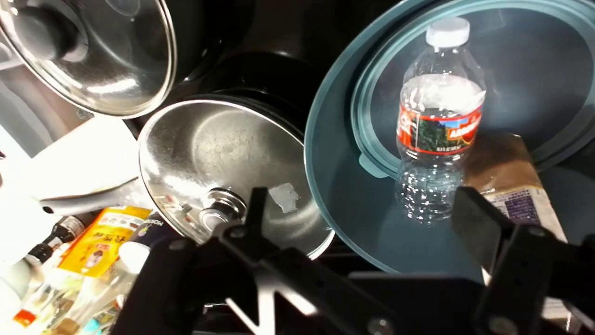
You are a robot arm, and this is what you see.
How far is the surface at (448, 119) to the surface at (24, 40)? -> 34.8 cm
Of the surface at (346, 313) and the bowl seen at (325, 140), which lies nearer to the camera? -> The surface at (346, 313)
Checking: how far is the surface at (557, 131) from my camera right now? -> 32.4 cm
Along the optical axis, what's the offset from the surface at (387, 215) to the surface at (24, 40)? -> -9.5 cm
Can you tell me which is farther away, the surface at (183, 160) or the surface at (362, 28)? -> The surface at (183, 160)
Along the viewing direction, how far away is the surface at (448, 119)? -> 25.8 cm
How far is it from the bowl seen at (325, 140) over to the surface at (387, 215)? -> 12.2 cm
